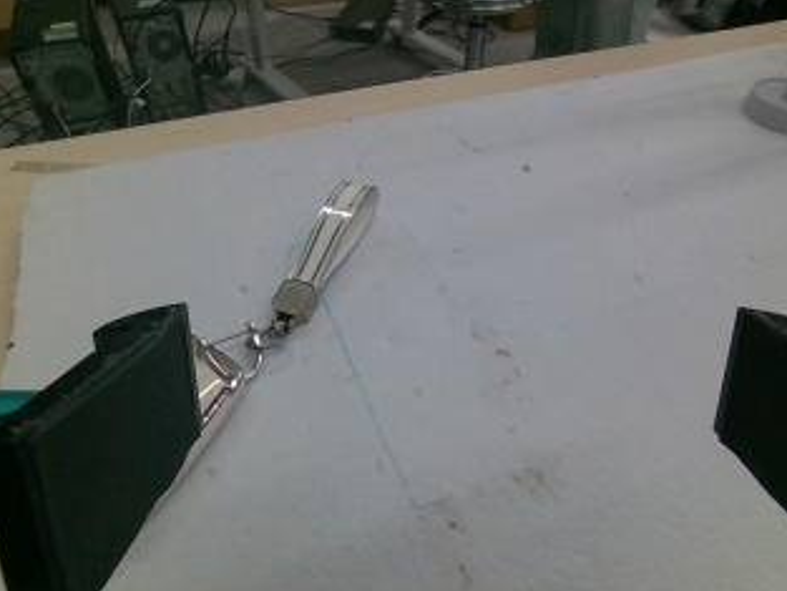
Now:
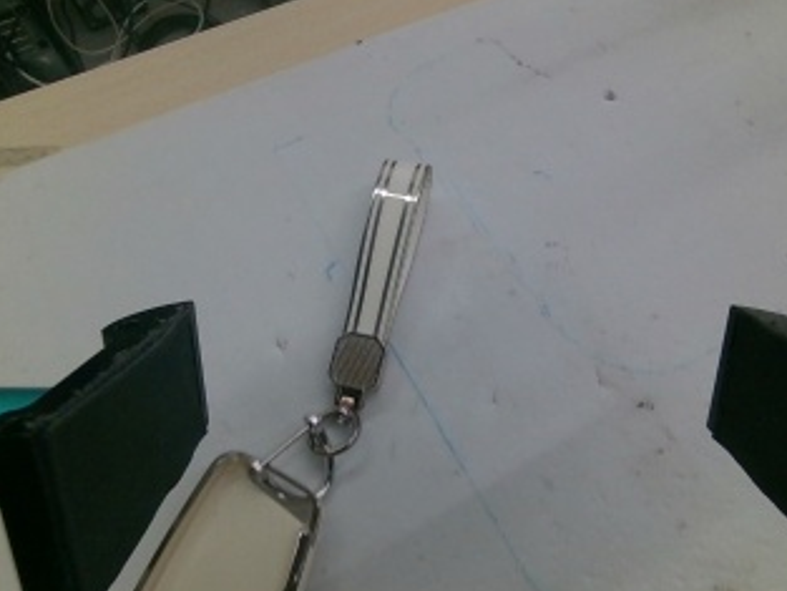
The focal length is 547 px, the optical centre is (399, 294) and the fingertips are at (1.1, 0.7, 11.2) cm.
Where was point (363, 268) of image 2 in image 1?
[311, 241]
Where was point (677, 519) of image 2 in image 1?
[509, 424]
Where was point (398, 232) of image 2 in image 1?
[341, 222]
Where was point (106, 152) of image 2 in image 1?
[149, 165]
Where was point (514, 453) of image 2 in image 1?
[396, 371]
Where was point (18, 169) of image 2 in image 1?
[84, 170]
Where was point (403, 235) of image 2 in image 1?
[344, 224]
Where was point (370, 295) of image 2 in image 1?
[312, 259]
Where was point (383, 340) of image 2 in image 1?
[316, 287]
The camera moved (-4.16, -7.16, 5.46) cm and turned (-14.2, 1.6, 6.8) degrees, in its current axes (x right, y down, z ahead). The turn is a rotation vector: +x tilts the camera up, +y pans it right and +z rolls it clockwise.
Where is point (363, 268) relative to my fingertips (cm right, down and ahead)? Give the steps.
In image 1: (311, 241)
Lens distortion: small
Corrected for the turn = (311, 241) rotated by (14.2, -1.6, -6.8) degrees = (276, 110)
Disparity in y = 110 - 268 = -158 px
Pixels from centre = 110 - 294 = -184 px
Depth = (focal length * move down - pixels from centre * move ahead) / disparity = (547 * (-7.16) - (-184) * 5.46) / (-158) = (-3916.52 - (-1004.64)) / (-158) = -2911.88 / (-158) = 18.4 cm
Right of the camera = (x - centre x) * depth / focal length = (363 - 399) * 18.4 / 547 = -1.2 cm
Down from the camera = (y - centre y) * depth / focal length = (268 - 294) * 18.4 / 547 = -0.9 cm
From the fingertips = (right, down, depth) - fingertips = (-1.2, -0.9, 18.4) - (1.1, 0.7, 11.2) = (-2.3, -1.6, 7.2) cm
Would closing now pinch that exact spot? no
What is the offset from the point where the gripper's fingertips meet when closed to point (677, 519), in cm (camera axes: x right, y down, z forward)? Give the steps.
In image 1: (509, 424)
Lens distortion: small
Corrected for the turn = (509, 424) rotated by (14.2, -1.6, -6.8) degrees = (497, 274)
Disparity in y = 274 - 519 = -245 px
Pixels from centre = 274 - 294 = -20 px
Depth = (focal length * move down - pixels from centre * move ahead) / disparity = (547 * (-7.16) - (-20) * 5.46) / (-245) = (-3916.52 - (-109.2)) / (-245) = -3807.32 / (-245) = 15.5 cm
Right of the camera = (x - centre x) * depth / focal length = (677 - 399) * 15.5 / 547 = 7.9 cm
Down from the camera = (y - centre y) * depth / focal length = (519 - 294) * 15.5 / 547 = 6.4 cm
From the fingertips = (right, down, depth) - fingertips = (7.9, 6.4, 15.5) - (1.1, 0.7, 11.2) = (6.8, 5.7, 4.3) cm
Would closing now pinch that exact spot? no
